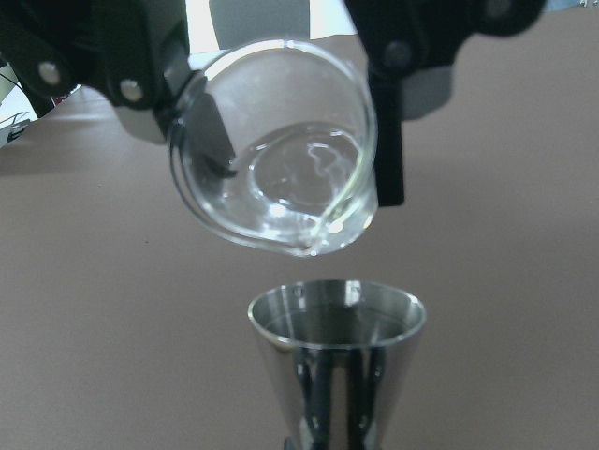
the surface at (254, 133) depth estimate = 14.0cm.
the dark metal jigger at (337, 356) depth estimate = 10.4cm.
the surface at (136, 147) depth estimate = 67.4cm.
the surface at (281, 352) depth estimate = 11.1cm.
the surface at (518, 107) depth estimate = 63.3cm.
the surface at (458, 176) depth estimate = 50.2cm.
